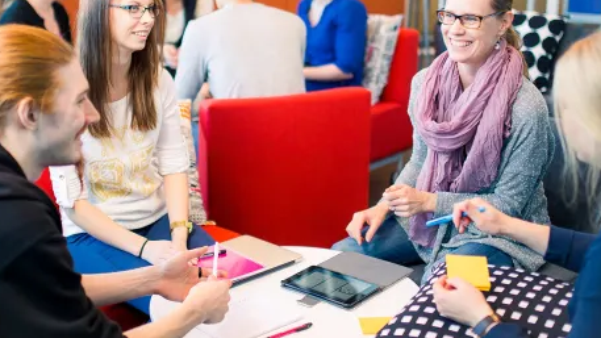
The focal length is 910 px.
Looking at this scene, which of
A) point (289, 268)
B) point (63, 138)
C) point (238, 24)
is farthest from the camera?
point (238, 24)

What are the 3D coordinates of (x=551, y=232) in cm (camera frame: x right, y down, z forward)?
(58, 15, 215)

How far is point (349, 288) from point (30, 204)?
953 mm

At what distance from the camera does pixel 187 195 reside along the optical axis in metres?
2.86

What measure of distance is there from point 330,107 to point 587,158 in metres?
1.62

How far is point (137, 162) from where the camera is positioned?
9.01 feet

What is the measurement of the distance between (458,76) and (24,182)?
1466 mm

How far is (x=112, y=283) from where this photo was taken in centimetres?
209

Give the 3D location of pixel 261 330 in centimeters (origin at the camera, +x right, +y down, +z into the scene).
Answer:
(-9, 37, 211)

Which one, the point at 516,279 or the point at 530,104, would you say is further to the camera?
the point at 530,104

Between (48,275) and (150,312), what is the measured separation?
70cm

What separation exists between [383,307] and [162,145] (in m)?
0.97

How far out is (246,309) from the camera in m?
2.21

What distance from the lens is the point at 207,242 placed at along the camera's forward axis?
110 inches

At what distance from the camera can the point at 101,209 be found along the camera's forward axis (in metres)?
2.73

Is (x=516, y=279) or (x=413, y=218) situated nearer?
(x=516, y=279)

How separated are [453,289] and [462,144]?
0.81 m

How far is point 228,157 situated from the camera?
3159mm

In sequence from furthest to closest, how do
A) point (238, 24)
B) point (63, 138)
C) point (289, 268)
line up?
1. point (238, 24)
2. point (289, 268)
3. point (63, 138)

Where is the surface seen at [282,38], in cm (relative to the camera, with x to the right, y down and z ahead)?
(-8, -57, 397)

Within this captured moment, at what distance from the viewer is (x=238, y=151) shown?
125 inches

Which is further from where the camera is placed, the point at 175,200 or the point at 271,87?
the point at 271,87

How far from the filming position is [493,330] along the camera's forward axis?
1.78 meters
